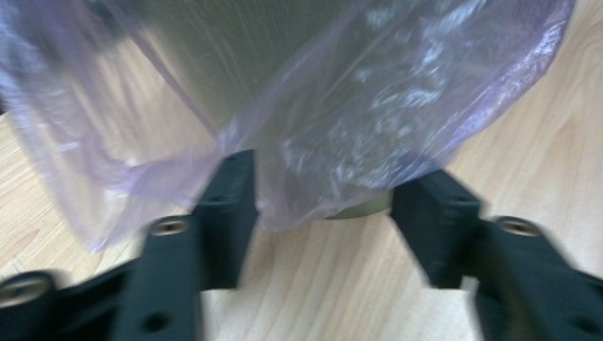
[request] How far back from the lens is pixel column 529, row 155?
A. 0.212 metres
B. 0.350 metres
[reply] A
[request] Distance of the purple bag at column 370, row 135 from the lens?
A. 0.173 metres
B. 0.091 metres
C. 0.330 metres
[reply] B
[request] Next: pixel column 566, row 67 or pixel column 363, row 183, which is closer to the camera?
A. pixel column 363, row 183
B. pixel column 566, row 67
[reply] A
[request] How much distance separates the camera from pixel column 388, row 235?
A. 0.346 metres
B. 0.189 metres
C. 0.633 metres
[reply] B
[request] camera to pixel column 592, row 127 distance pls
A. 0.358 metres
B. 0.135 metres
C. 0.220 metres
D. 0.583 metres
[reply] C
